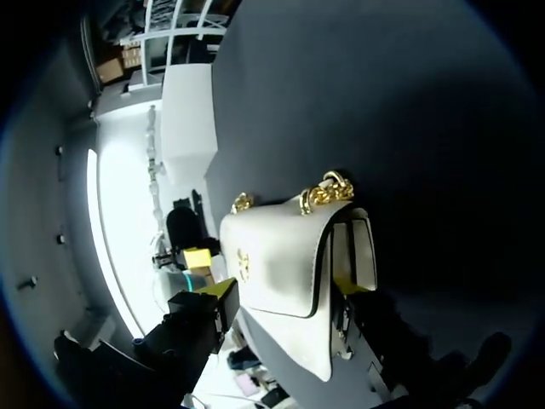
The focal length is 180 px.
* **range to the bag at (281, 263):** 4.3 inches
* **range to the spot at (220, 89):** 13.4 inches
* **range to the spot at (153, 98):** 79.4 inches
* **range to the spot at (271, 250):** 4.7 inches
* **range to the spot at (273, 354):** 16.7 inches
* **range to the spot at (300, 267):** 3.7 inches
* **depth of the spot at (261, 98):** 7.7 inches
